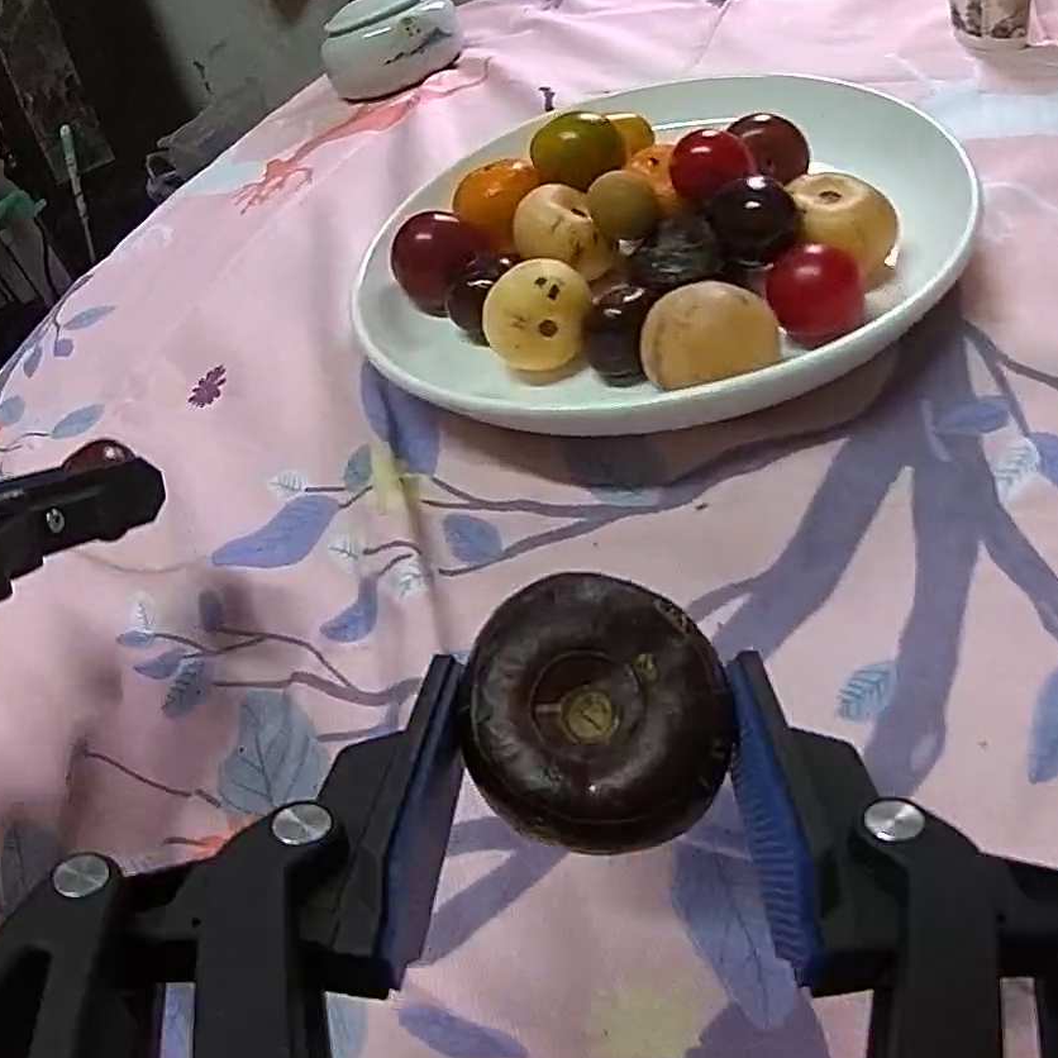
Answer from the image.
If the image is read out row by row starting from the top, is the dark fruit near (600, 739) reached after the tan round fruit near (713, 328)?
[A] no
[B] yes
[B] yes
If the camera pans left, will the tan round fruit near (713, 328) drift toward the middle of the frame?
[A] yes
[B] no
[B] no
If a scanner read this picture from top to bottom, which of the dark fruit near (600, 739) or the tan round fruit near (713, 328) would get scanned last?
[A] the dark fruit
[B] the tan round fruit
[A] the dark fruit
